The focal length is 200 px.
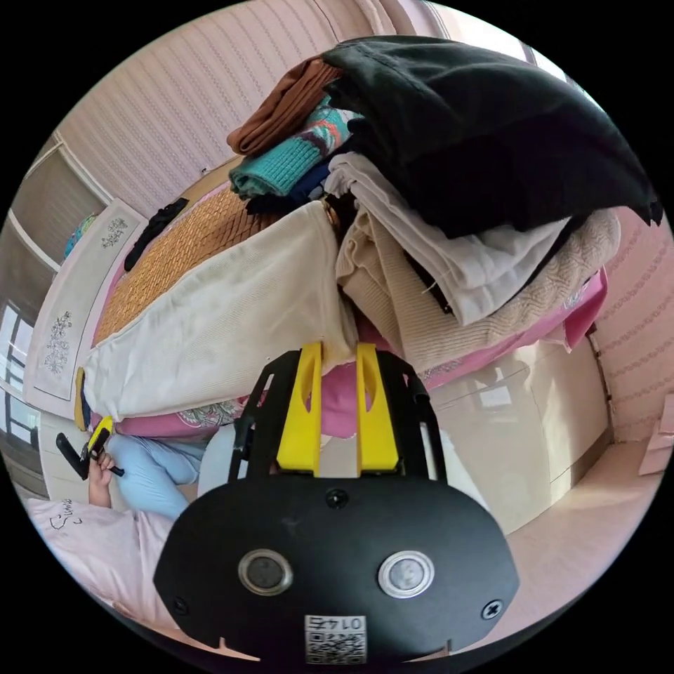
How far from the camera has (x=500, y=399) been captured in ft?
2.026

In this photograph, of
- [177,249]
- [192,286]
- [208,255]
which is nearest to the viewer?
[192,286]

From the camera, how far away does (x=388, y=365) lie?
0.320 feet

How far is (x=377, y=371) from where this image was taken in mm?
94

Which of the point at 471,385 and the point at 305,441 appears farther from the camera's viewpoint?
the point at 471,385

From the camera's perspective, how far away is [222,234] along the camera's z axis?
17.38 inches

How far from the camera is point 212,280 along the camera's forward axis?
0.283 m

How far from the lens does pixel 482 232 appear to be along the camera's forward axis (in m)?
0.087

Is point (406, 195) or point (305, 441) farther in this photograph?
point (406, 195)

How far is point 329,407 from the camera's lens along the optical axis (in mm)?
265

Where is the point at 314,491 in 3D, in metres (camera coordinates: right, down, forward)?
(-0.007, 0.040, 0.046)

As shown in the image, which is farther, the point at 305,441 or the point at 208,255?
the point at 208,255

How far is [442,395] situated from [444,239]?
731 mm

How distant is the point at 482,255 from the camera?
0.272 ft

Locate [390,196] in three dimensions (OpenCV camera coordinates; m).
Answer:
(0.040, -0.119, 0.129)

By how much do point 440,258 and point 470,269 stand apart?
0.076 ft

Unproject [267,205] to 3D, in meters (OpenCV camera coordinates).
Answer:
(-0.162, -0.311, 0.360)

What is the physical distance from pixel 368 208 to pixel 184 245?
72.1 centimetres

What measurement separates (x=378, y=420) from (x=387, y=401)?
1.1 cm

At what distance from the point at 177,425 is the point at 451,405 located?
33.41 inches

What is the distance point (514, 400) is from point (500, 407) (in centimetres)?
7.2

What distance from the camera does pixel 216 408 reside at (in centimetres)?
26.7

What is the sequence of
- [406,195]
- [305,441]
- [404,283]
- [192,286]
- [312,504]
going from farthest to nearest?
[192,286], [404,283], [406,195], [305,441], [312,504]
